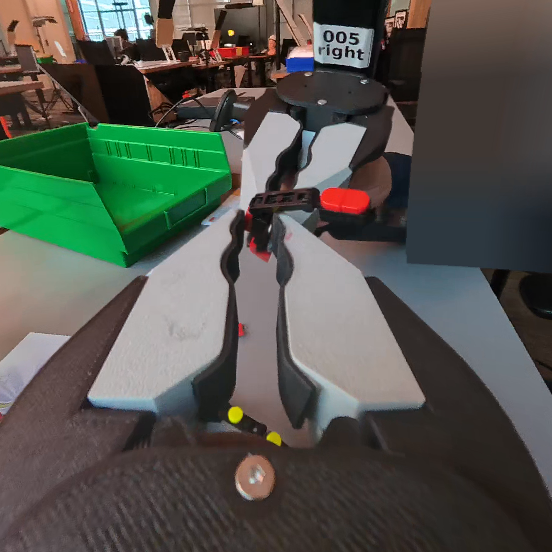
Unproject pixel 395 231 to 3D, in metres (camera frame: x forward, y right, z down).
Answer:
(0.369, 0.130, -0.052)

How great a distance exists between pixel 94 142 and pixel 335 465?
2.081 ft

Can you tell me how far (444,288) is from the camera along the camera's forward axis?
0.325 meters

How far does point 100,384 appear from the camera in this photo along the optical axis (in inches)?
2.66

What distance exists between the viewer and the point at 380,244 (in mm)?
391

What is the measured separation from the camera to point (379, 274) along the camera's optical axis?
0.345 meters

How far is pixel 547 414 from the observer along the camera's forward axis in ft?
0.738

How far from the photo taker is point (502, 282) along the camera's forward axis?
0.746m

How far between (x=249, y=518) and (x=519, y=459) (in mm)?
46

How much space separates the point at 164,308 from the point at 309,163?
0.125m

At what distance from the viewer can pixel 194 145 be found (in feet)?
1.506

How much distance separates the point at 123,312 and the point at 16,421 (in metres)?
0.029

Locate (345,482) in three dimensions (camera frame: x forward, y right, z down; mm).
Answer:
(53, 10, 30)

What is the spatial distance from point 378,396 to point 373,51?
22.6 cm

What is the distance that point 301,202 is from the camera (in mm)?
139

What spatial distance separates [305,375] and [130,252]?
0.306 metres

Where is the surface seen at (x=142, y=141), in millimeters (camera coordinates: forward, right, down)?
(497, -209, -213)

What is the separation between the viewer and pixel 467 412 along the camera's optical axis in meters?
0.067
